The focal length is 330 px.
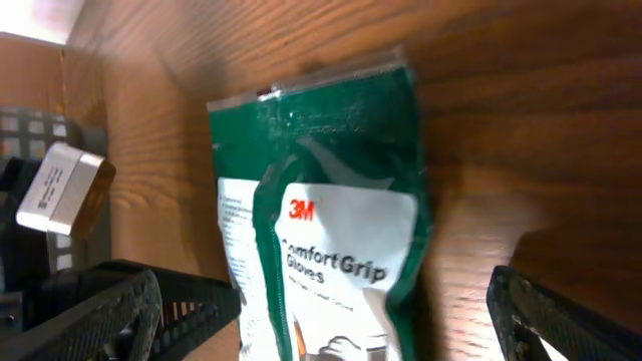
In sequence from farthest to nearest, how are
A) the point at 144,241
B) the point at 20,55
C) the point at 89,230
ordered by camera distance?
the point at 20,55
the point at 144,241
the point at 89,230

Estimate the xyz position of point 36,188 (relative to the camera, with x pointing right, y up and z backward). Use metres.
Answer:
(-0.140, -0.004, -0.161)

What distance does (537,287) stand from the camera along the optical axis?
0.248ft

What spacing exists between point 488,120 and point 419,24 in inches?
1.83

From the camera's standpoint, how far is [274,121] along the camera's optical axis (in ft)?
0.530

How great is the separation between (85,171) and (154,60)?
194mm

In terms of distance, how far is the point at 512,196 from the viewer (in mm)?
102

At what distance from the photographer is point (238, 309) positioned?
0.623 ft

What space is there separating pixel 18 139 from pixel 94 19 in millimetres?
243

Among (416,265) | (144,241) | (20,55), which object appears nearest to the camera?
(416,265)

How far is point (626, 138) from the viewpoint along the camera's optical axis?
0.084 meters

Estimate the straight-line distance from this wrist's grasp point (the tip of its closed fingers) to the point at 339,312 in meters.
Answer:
0.043

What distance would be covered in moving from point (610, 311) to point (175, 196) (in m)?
0.290

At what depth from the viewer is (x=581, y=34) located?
0.295 feet

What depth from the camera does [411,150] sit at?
0.394ft

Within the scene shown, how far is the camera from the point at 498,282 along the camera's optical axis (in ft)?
0.287

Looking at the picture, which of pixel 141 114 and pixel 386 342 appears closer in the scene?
pixel 386 342

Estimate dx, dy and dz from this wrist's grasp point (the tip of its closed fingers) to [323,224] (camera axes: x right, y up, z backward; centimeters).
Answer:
(0.2, 1.7, -3.8)

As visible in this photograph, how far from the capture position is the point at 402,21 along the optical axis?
129mm

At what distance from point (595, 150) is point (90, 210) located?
0.217m

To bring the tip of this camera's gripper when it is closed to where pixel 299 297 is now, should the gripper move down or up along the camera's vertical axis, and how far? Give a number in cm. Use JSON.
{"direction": "down", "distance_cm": 1.9}

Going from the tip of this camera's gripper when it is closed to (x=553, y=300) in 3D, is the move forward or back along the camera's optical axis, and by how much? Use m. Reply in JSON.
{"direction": "back", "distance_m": 0.026}

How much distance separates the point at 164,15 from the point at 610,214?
1.158 feet

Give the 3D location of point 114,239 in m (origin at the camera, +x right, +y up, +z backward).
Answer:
(-0.271, -0.080, -0.431)

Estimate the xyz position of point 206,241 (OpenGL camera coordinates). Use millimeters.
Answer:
(-85, -47, -248)

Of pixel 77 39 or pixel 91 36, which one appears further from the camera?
pixel 77 39

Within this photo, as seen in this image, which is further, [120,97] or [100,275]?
[120,97]
